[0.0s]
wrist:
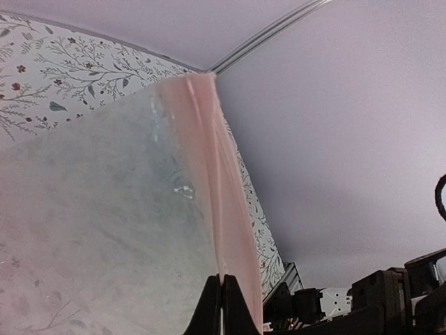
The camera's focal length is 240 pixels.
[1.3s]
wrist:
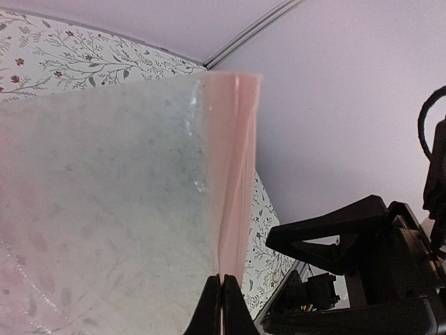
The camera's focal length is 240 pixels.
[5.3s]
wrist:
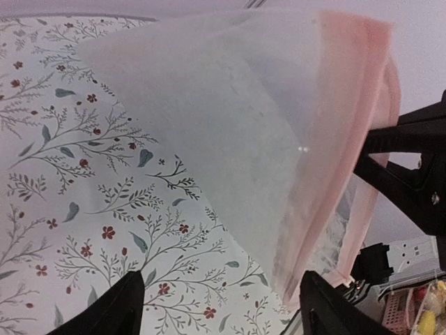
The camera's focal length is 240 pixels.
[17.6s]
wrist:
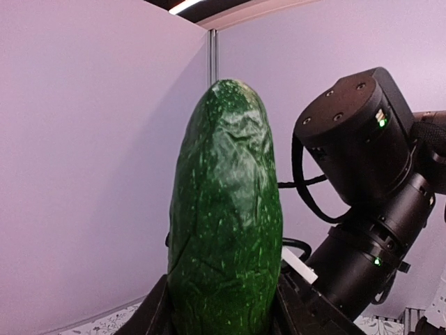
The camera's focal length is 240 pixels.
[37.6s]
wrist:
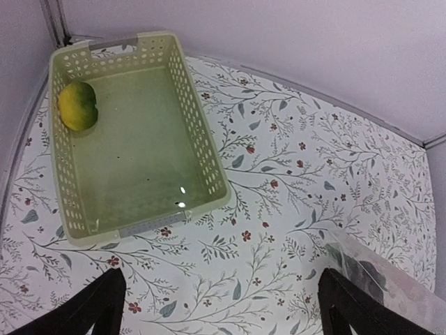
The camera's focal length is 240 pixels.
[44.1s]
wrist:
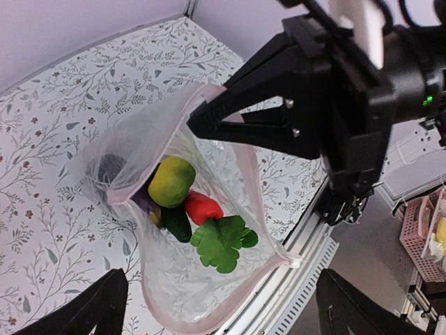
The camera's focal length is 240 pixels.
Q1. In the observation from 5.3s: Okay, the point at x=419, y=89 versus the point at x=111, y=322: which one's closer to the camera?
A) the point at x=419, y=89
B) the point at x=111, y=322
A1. B)

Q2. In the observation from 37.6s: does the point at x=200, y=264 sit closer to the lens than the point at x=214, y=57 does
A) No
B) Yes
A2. B)

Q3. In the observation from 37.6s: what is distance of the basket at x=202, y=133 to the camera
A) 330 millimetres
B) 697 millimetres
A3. A)

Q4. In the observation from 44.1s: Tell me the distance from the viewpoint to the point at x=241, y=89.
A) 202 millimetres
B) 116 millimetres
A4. B)

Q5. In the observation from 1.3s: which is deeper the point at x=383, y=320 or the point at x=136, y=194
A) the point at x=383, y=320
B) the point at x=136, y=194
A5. B)

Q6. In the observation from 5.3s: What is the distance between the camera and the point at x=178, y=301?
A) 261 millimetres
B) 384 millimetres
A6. A)

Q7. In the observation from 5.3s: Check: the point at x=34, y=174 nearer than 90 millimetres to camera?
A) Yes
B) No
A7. B)

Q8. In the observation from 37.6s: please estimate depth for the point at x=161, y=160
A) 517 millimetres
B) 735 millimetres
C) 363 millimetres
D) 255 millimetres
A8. C)

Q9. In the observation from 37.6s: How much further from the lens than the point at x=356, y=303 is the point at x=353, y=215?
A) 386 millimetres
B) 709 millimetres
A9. A)

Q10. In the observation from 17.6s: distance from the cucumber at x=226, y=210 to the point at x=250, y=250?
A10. 15 millimetres

